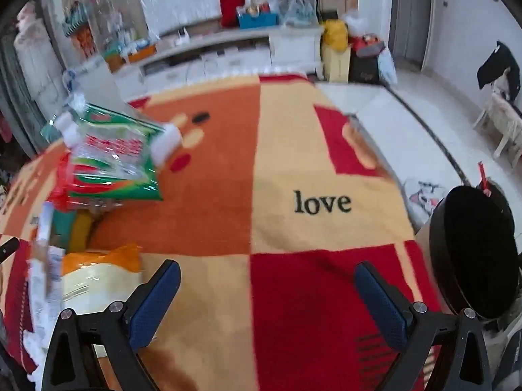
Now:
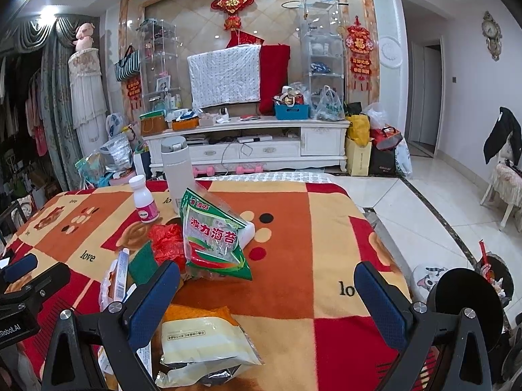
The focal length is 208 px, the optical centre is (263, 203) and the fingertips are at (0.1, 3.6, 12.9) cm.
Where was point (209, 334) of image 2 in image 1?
[92, 290]
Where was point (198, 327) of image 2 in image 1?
[82, 282]
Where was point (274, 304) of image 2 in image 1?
[193, 233]
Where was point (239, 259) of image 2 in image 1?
[149, 173]
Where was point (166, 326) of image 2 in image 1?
[60, 284]
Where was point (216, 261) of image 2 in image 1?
[104, 182]
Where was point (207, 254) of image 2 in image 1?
[97, 175]
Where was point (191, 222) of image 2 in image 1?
[87, 140]
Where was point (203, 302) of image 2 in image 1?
[113, 242]
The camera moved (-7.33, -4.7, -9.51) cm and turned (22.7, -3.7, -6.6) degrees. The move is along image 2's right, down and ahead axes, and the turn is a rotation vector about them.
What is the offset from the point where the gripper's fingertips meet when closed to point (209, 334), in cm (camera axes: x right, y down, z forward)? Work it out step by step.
Same point in image 1: (92, 290)
Lens distortion: too large to triangulate
Estimated depth ≈ 17.8 cm
Right of the camera ≈ -5.5 cm
Down from the camera ≈ 13.4 cm
From the fingertips = (right, down, depth) - fingertips = (-5.5, 13.4, 17.8) - (0.1, 3.6, 12.9) = (-5.6, 9.8, 4.9) cm
If I closed now, would that point be between the fingertips? no
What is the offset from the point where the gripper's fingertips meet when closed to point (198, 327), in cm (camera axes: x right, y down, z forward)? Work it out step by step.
Same point in image 1: (82, 282)
Lens distortion: too large to triangulate
Estimated depth ≈ 18.4 cm
Right of the camera ≈ -6.8 cm
Down from the camera ≈ 13.1 cm
From the fingertips = (right, down, depth) - fingertips = (-6.8, 13.1, 18.4) - (0.1, 3.6, 12.9) = (-6.9, 9.5, 5.5) cm
If I closed now, would that point be between the fingertips? no
